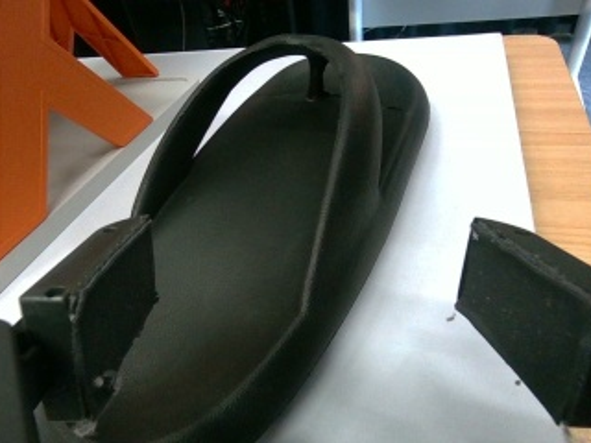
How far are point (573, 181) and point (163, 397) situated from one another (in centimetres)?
22.9

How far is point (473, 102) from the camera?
26.7 cm

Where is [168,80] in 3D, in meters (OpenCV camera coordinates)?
(-0.111, -0.124, 0.345)

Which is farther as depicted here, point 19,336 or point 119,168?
point 119,168

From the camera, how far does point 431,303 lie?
6.09 inches

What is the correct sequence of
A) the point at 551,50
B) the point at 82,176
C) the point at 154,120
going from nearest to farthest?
the point at 82,176 → the point at 154,120 → the point at 551,50

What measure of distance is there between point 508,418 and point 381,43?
0.337 m

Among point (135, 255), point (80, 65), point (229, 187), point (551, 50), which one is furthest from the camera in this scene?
point (551, 50)

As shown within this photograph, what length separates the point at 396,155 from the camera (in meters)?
0.187

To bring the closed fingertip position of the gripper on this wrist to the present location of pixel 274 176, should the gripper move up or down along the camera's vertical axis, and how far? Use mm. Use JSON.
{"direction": "up", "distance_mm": 29}

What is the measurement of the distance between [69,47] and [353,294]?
0.337 meters

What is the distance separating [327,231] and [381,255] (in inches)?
1.87

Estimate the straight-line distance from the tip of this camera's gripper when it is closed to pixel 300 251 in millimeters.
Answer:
47

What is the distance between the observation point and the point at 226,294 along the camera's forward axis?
0.147 m

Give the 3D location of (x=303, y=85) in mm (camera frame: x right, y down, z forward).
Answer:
(5, -94, 277)

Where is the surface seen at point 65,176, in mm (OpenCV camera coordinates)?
(-146, -29, 244)

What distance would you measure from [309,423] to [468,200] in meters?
0.128

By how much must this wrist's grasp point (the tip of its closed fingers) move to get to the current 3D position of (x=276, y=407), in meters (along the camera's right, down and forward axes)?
(-0.006, 0.046, 0.001)

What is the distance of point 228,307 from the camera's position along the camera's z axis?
0.142m

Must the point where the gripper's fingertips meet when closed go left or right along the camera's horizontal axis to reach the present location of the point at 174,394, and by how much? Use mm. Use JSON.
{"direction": "left", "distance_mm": 37}

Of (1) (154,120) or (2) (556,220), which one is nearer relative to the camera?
(2) (556,220)

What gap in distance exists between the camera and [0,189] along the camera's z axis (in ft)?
0.592

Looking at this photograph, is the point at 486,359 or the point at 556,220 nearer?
the point at 486,359

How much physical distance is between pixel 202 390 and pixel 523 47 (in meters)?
0.390

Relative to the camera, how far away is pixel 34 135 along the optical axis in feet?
0.637

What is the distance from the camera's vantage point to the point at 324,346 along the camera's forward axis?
5.08 inches

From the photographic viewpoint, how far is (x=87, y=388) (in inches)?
2.59
